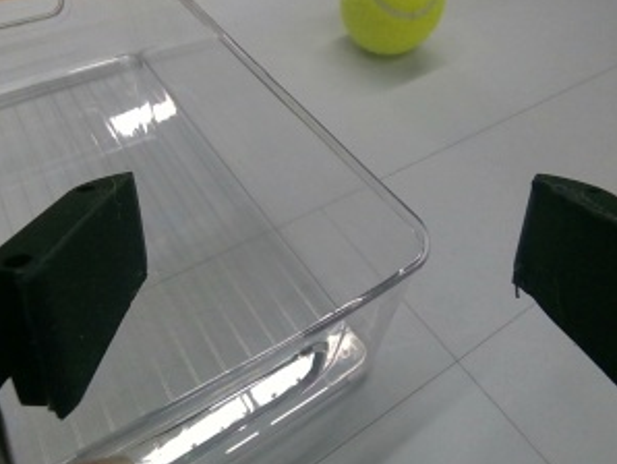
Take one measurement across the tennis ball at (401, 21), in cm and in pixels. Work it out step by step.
True span: about 5.7 cm
Endpoints: (344, 21), (437, 21)
Apparent span = 437 - 344 = 93 px
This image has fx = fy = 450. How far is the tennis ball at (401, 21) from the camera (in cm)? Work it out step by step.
Depth = focal length * true span / apparent span = 450 * 5.7 / 93 = 27.6 cm
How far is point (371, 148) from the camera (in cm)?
24.6
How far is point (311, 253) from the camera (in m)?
0.199
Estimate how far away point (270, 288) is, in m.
0.186
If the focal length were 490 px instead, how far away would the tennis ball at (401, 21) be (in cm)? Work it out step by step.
Depth = focal length * true span / apparent span = 490 * 5.7 / 93 = 30.0 cm
